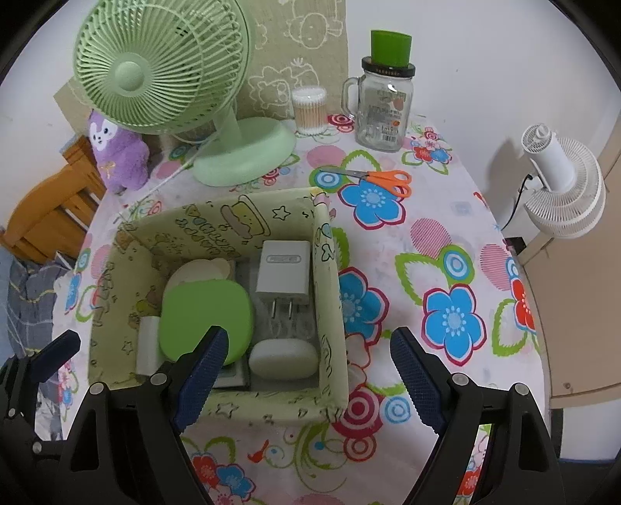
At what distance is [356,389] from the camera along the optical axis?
190 millimetres

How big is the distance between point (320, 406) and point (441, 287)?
7.21 inches

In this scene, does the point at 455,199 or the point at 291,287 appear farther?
the point at 455,199

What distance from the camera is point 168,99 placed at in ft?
0.514

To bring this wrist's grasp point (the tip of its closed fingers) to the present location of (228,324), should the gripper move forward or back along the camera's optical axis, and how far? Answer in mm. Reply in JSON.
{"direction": "forward", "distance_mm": 45}

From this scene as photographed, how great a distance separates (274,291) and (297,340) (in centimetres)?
4.1

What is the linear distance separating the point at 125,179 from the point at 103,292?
306mm

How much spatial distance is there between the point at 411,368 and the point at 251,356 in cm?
12.2

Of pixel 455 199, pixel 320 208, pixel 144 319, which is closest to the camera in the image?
pixel 320 208

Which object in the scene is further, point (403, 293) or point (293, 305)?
point (403, 293)

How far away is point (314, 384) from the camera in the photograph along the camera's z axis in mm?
186

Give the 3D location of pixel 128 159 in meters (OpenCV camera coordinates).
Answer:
(-0.321, -0.188, 0.303)

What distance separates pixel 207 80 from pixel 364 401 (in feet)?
1.057

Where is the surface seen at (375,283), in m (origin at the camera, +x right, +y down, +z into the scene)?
(0.066, 0.018, 0.233)

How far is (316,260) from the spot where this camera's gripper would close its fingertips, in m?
0.048

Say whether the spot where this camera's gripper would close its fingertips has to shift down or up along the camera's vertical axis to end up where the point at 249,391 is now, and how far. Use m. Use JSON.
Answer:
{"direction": "down", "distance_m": 0.072}

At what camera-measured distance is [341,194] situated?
29.0 cm

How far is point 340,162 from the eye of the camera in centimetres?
31.7

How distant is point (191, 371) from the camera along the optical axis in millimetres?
76

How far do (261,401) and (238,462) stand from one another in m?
0.115

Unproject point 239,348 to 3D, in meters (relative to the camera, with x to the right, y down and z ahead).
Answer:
(-0.052, 0.061, 0.166)

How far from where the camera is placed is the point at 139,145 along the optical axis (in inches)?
12.14

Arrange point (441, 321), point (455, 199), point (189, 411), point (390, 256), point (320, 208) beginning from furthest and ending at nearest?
point (455, 199) > point (390, 256) > point (441, 321) > point (320, 208) > point (189, 411)

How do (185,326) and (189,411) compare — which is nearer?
(189,411)

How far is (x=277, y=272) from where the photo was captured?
0.178m

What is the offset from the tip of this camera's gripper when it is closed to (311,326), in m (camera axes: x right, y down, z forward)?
(0.001, 0.014, 0.069)

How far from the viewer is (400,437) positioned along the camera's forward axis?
0.163 m
